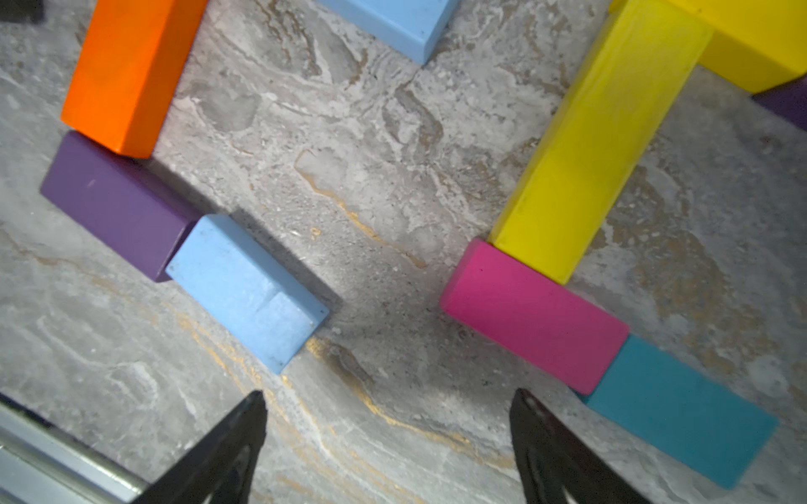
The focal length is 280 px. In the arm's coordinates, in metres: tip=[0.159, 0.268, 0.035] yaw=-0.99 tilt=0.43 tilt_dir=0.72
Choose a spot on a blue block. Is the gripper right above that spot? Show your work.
Blue block: at (225, 270)
Where the gripper would land: (396, 367)
Offset right in the picture ≈ -0.067 m
Offset up in the picture ≈ 0.042 m
Picture right, in the arm's axes = (cos(yaw), sin(yaw)) = (cos(-0.99), sin(-0.99)) = (0.549, -0.836)
Picture up, in the arm's axes = (-sin(yaw), cos(yaw)) = (0.836, 0.549)
Move = offset right · picture right + offset up · picture up = -0.067 · (0.549, -0.836) + 0.042 · (0.836, 0.549) = (-0.002, 0.079) m
Target = tip + move = (0.159, 0.268) + (-0.002, 0.079) = (0.157, 0.347) m
Length of the move = √((-0.002)² + 0.079²) = 0.079 m
Lined up (within 0.02 m)? 0.079 ≥ 0.02, so no
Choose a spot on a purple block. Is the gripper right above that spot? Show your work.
Purple block: at (96, 184)
Where the gripper would land: (396, 367)
Offset right in the picture ≈ -0.121 m
Offset up in the picture ≈ 0.072 m
Picture right, in the arm's axes = (cos(yaw), sin(yaw)) = (cos(-0.99), sin(-0.99)) = (0.549, -0.836)
Picture up, in the arm's axes = (-sin(yaw), cos(yaw)) = (0.836, 0.549)
Move = offset right · picture right + offset up · picture up = -0.121 · (0.549, -0.836) + 0.072 · (0.836, 0.549) = (-0.006, 0.141) m
Target = tip + move = (0.159, 0.268) + (-0.006, 0.141) = (0.153, 0.409) m
Length of the move = √((-0.006)² + 0.141²) = 0.141 m
Lined up (within 0.02 m)? 0.141 ≥ 0.02, so no
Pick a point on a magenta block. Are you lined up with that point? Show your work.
Magenta block: at (500, 296)
Where the gripper would land: (396, 367)
Offset right in the picture ≈ 0.038 m
Offset up in the picture ≈ 0.034 m
Picture right, in the arm's axes = (cos(yaw), sin(yaw)) = (cos(-0.99), sin(-0.99)) = (0.549, -0.836)
Picture up, in the arm's axes = (-sin(yaw), cos(yaw)) = (0.836, 0.549)
Move = offset right · picture right + offset up · picture up = 0.038 · (0.549, -0.836) + 0.034 · (0.836, 0.549) = (0.049, -0.013) m
Target = tip + move = (0.159, 0.268) + (0.049, -0.013) = (0.208, 0.255) m
Length of the move = √(0.049² + (-0.013)²) = 0.051 m
Lined up (within 0.02 m)? 0.051 ≥ 0.02, so no
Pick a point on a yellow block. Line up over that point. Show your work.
Yellow block: at (651, 40)
Where the gripper would land: (396, 367)
Offset right in the picture ≈ 0.083 m
Offset up in the picture ≈ 0.114 m
Picture right, in the arm's axes = (cos(yaw), sin(yaw)) = (cos(-0.99), sin(-0.99)) = (0.549, -0.836)
Picture up, in the arm's axes = (-sin(yaw), cos(yaw)) = (0.836, 0.549)
Move = offset right · picture right + offset up · picture up = 0.083 · (0.549, -0.836) + 0.114 · (0.836, 0.549) = (0.141, -0.007) m
Target = tip + move = (0.159, 0.268) + (0.141, -0.007) = (0.300, 0.261) m
Length of the move = √(0.141² + (-0.007)²) = 0.141 m
Lined up already (within 0.02 m)? 0.141 ≥ 0.02, so no
